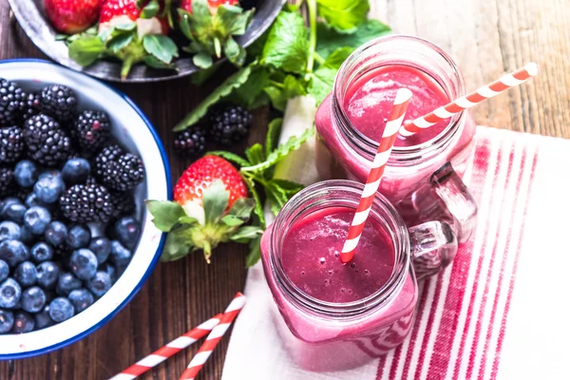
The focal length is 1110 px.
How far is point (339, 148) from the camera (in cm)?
55.5
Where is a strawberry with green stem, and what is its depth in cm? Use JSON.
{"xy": [205, 210], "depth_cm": 58.8}
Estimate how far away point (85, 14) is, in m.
0.61
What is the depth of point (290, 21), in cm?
61.4
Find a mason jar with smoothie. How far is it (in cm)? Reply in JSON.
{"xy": [410, 155], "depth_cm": 53.0}
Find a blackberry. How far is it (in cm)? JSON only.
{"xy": [86, 203], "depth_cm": 59.0}
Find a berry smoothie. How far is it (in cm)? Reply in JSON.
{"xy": [337, 290], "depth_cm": 53.3}
